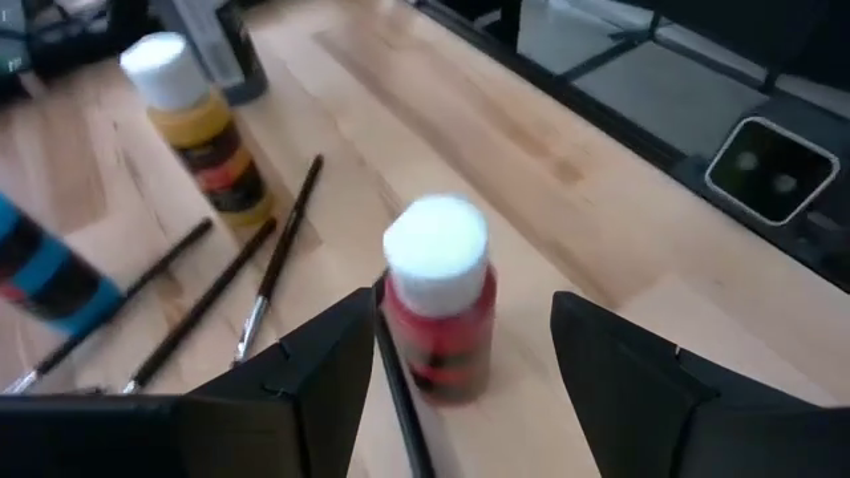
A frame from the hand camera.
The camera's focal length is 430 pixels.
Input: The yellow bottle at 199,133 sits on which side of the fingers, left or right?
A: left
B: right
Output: A
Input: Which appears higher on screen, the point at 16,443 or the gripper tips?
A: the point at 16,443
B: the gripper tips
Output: B
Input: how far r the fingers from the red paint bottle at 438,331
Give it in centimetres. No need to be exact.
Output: 2 cm.
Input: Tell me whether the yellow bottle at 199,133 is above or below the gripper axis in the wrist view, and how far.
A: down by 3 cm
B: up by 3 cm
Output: B
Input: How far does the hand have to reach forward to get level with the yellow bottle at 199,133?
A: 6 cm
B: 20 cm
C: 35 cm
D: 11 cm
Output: D
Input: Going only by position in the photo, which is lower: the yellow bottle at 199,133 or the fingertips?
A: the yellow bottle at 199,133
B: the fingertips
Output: B
